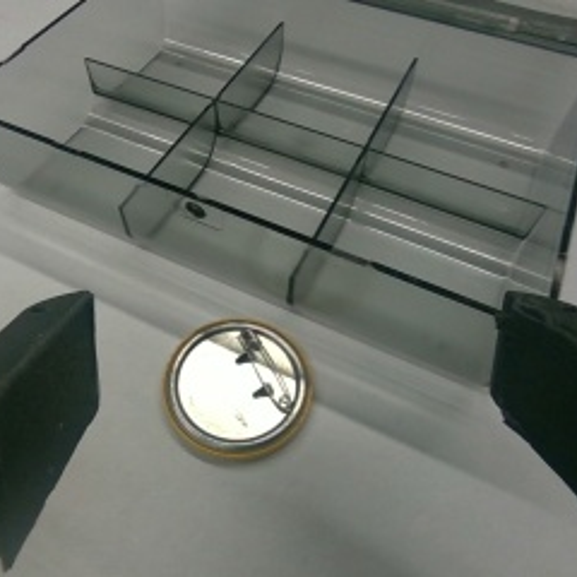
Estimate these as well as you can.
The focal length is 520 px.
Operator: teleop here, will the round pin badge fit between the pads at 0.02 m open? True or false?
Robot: False
